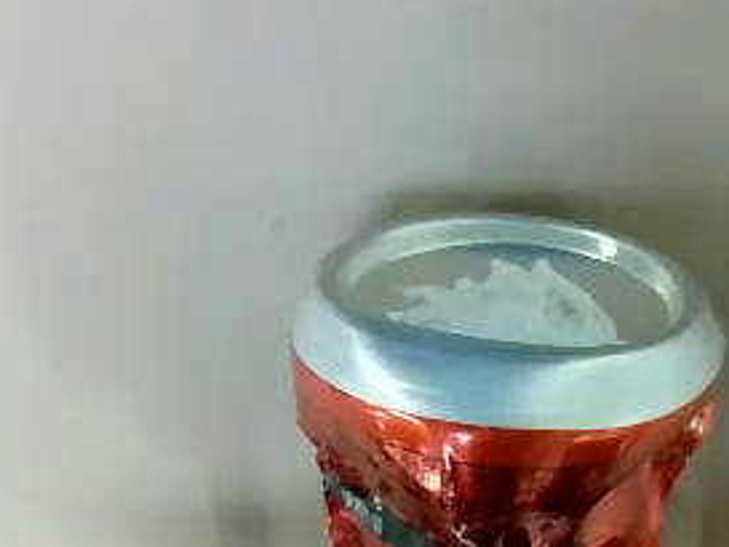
What's the range from the camera to point x=166, y=201 in centimeters? A rough figure will do. Return JSON.
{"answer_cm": 13}
What's the camera's distance to point x=238, y=233 in centimeters? A rough figure will do. Return JSON.
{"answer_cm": 13}
Is point x=76, y=441 less than 8.3 centimeters from the camera? Return JSON.
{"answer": false}
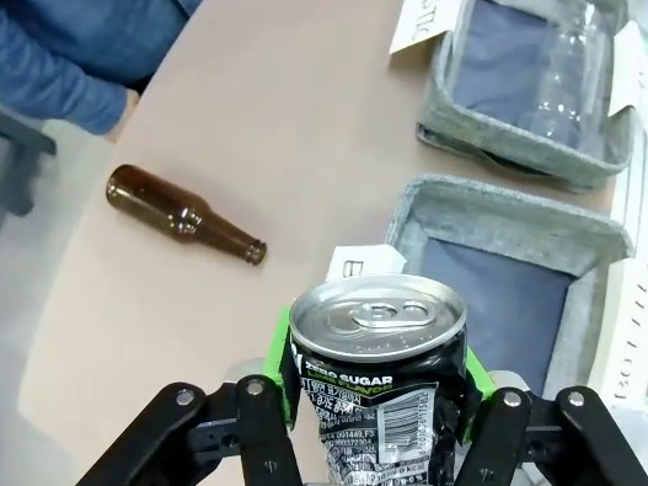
What's the range from the camera to the silver-grey can at x=379, y=321 in centimeters? A rough figure will do. Return JSON.
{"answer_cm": 13}
What's the camera's distance to point x=240, y=145 in centimeters? A rough figure will do. Return JSON.
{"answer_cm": 48}
Is point x=60, y=377 less than 20 centimeters from the camera? Return JSON.
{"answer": false}
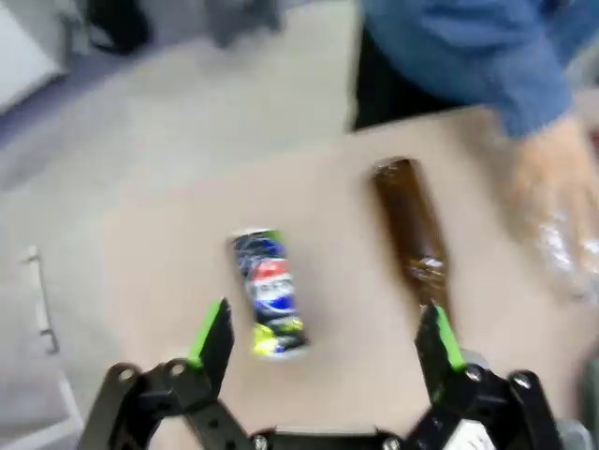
What's the range from the camera to the brown bottle at x=412, y=226 in centimeters? A rough figure will do. Return JSON.
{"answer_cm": 29}
What's the camera's distance to the silver-grey can at x=270, y=293 in centimeters? A rough figure will do. Return JSON.
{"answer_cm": 27}
Is point x=330, y=159 less than 65 centimeters from the camera? Return JSON.
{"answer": true}
